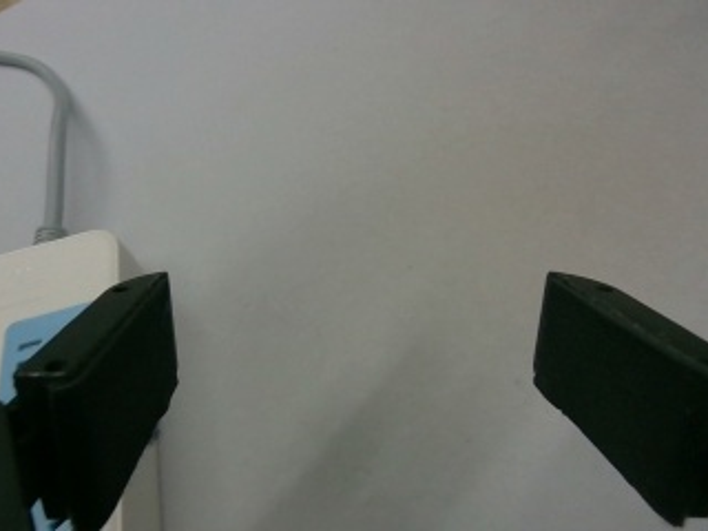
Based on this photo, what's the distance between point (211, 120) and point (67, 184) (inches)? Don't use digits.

Three inches

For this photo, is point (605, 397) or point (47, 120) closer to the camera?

Point (605, 397)

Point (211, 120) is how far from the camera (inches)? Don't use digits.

Ten inches

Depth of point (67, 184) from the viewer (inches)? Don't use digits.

Nine inches

